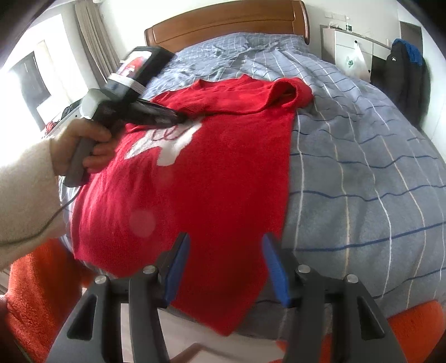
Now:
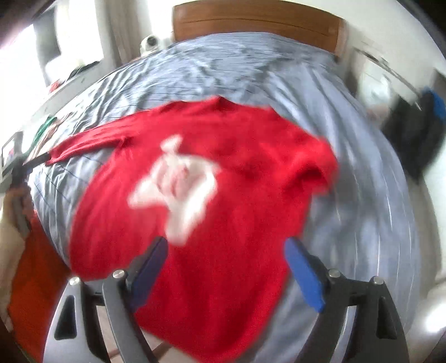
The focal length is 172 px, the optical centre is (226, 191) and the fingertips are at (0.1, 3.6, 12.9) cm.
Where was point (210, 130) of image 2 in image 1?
[194, 98]
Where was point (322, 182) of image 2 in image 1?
[300, 100]
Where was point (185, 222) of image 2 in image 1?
[176, 151]
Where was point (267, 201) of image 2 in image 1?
[251, 122]
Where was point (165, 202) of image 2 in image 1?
[158, 145]
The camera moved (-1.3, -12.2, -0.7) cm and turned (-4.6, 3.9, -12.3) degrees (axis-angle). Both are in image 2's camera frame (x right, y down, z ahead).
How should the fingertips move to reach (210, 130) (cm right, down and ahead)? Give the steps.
In image 1: (194, 98)
Lens distortion: too large to triangulate
Depth by eye ≈ 30.9 cm
Right of the camera ≈ -3.0 cm
Down from the camera ≈ -11.5 cm
Offset = (right, down, depth) − fingertips = (-3.0, -11.5, 30.9) − (0.1, 3.6, 12.9) = (-3.1, -15.1, 18.0) cm
Between the fingers? no
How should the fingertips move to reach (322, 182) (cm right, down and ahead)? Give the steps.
In image 1: (300, 100)
Lens distortion: too large to triangulate
Depth by eye ≈ 22.5 cm
Right of the camera ≈ 14.1 cm
Down from the camera ≈ -1.4 cm
Offset = (right, down, depth) − fingertips = (14.1, -1.4, 22.5) − (0.1, 3.6, 12.9) = (14.0, -5.0, 9.6) cm
Between the fingers? no
